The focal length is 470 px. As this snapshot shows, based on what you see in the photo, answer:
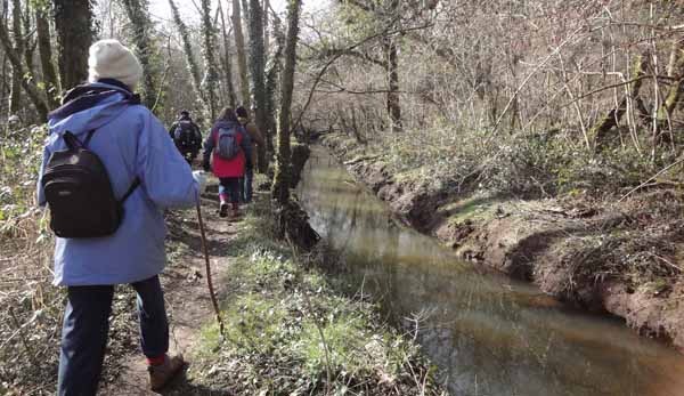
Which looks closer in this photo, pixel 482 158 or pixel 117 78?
pixel 117 78

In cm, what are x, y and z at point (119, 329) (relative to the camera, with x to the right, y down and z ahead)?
(-195, 114, 414)

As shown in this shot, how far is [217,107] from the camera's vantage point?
22500 mm

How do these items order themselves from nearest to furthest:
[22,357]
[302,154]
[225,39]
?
[22,357]
[302,154]
[225,39]

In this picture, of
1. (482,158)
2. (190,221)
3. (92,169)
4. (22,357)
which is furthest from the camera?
(482,158)

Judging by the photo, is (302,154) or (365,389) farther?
(302,154)

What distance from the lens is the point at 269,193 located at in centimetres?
1076

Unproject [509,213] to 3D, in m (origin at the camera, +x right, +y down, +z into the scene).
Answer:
(3.39, 0.32, 9.62)

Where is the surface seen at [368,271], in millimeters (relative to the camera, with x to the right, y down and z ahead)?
(489, 1332, 8656)

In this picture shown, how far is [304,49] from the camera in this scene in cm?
1557

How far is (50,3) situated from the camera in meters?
5.79

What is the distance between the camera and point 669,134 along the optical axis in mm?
8609

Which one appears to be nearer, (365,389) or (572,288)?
(365,389)

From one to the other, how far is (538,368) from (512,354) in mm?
355

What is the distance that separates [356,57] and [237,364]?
17.5m

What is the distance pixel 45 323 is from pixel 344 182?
16.3 metres

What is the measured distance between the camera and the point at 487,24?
37.4ft

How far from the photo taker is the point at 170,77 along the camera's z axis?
83.7 feet

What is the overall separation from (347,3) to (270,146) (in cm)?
588

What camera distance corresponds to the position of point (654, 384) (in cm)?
532

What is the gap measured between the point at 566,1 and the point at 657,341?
463 centimetres

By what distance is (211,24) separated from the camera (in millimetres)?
19531

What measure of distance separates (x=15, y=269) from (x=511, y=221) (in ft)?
26.4
